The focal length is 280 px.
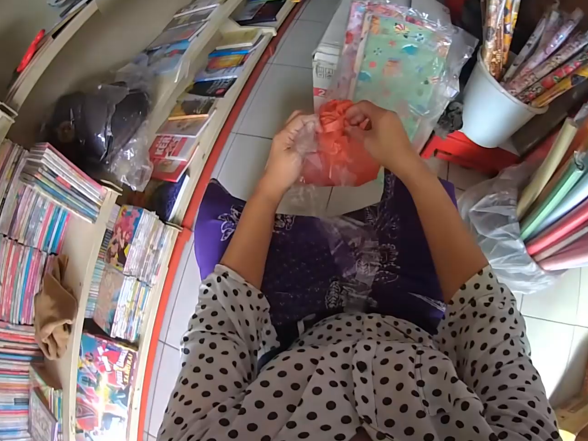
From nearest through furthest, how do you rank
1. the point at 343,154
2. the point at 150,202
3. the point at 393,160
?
the point at 393,160 → the point at 343,154 → the point at 150,202

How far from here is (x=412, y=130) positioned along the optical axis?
69.5cm

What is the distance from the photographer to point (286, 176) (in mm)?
381

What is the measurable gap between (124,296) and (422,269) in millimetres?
694

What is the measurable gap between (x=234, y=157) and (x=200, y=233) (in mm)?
590

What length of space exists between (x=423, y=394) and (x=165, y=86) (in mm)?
722

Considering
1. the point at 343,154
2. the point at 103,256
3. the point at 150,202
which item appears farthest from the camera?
the point at 150,202

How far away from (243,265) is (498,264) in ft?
1.935

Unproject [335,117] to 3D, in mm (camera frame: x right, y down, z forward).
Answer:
(58, -148, 382)

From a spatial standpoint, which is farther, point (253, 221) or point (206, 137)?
point (206, 137)

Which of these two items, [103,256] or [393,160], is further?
[103,256]

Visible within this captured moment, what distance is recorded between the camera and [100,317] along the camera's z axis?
60.3 centimetres

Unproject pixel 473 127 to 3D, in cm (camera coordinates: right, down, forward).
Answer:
(50.6, -27.0, 65.0)

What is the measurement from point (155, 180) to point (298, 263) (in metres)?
0.591

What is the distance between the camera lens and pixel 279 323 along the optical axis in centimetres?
43.4

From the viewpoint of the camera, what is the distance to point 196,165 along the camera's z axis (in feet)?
2.661

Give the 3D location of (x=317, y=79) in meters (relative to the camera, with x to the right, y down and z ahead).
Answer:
(0.067, -0.413, 0.752)

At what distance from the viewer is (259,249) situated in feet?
1.272

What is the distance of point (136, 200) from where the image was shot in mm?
801

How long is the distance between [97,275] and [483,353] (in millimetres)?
844

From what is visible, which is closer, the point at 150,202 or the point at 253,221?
the point at 253,221

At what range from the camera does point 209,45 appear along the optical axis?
95.5cm

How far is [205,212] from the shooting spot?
18.39 inches
